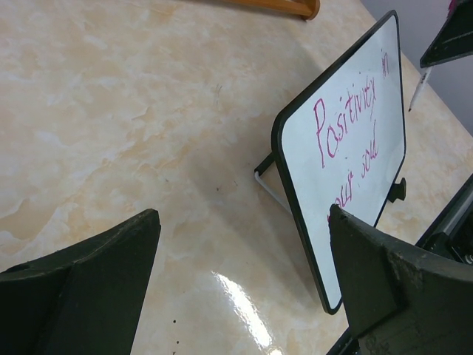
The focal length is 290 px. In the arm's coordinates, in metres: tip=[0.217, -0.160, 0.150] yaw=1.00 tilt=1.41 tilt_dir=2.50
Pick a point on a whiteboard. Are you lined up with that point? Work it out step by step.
Whiteboard: at (338, 137)
Going straight down, the gripper lands at: (183, 268)
Gap right in the image ~ 0.098 m
Gap up in the image ~ 0.096 m
Image right, in the arm's axes = (cos(yaw), sin(yaw)) = (cos(1.00), sin(1.00)) = (0.540, 0.841)
Image up, in the arm's axes = (-sin(yaw), cos(yaw)) = (-0.841, 0.540)
Move = gap right * image right + gap up * image up = 0.098 * (0.540, 0.841) + 0.096 * (-0.841, 0.540) = (-0.028, 0.134) m
Goal = tip + move = (0.217, -0.160) + (-0.028, 0.134) = (0.189, -0.026) m
Length of the move = sqrt((-0.028)**2 + 0.134**2) = 0.137 m
Lined up (within 0.02 m)? 0.137 >= 0.02, so no
